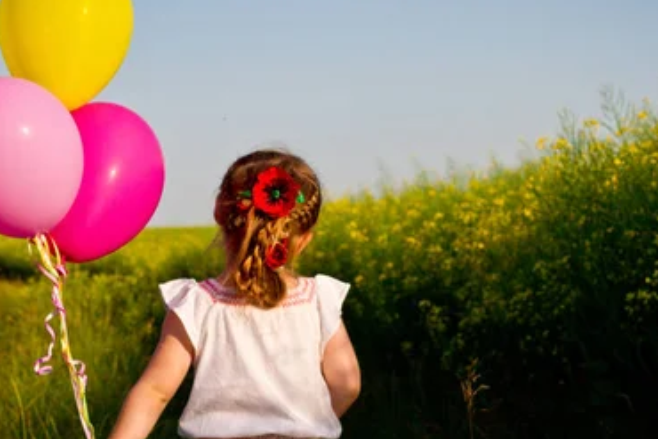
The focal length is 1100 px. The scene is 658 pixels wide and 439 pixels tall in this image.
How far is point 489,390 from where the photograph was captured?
500 cm

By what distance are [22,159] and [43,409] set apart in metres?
2.91

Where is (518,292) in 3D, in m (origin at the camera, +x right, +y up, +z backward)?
(0.85, -0.33, -4.91)

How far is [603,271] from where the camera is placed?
4346 mm

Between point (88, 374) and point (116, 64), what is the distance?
3.27 metres

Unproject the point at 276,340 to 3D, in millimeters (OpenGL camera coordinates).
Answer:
(-124, -286, -2606)

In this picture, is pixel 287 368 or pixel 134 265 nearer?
pixel 287 368

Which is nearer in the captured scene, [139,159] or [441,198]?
[139,159]

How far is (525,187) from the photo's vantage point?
5.52 meters

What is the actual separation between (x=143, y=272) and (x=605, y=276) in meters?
5.22

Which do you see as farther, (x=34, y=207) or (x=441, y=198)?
(x=441, y=198)

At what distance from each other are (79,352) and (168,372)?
4045mm

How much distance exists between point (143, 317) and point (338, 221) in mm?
1558

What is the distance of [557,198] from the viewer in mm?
4932

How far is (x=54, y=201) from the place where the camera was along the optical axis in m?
2.73

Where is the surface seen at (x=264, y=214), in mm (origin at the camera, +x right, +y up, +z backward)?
(-154, 13, -2622)

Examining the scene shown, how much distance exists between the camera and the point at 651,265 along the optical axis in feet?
13.6

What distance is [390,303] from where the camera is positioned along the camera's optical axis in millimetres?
6043

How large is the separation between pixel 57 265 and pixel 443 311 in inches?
119

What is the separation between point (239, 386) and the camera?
8.45ft

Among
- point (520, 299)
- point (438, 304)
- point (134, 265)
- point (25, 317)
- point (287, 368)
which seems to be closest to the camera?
point (287, 368)

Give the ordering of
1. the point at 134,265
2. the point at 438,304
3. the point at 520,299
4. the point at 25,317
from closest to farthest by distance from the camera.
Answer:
the point at 520,299 → the point at 438,304 → the point at 25,317 → the point at 134,265

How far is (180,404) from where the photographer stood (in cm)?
588
